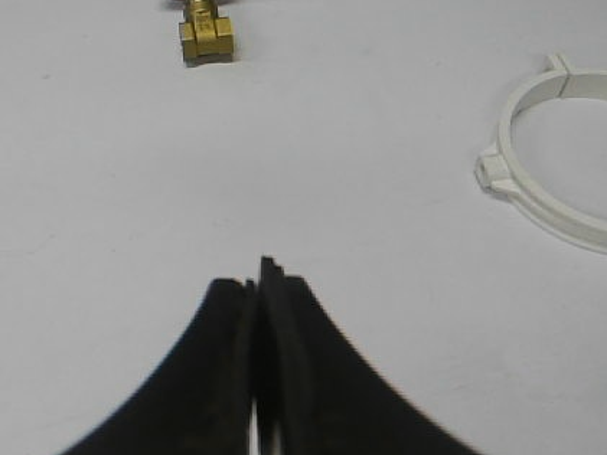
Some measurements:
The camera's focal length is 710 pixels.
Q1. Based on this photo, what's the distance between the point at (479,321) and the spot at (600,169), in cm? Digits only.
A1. 12.9

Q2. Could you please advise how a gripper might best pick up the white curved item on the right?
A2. Grip its thin rim gently

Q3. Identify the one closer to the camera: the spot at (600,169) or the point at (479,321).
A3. point at (479,321)

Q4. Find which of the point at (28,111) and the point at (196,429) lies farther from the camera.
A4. point at (28,111)

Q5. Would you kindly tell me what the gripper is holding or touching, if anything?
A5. The gripper does not appear to be holding any object.

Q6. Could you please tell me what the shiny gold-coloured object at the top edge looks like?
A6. It looks like a brass metal fitting, only partly in view.

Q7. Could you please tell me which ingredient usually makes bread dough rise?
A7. Yeast

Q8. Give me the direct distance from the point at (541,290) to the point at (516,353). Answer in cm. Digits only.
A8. 4.0

